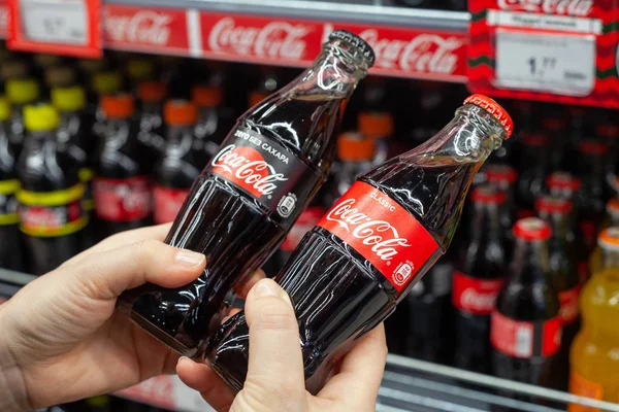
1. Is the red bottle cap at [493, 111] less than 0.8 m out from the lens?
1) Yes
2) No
1) Yes
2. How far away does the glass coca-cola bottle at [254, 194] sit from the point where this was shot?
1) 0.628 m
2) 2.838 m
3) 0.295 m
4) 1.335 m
1) 0.628 m
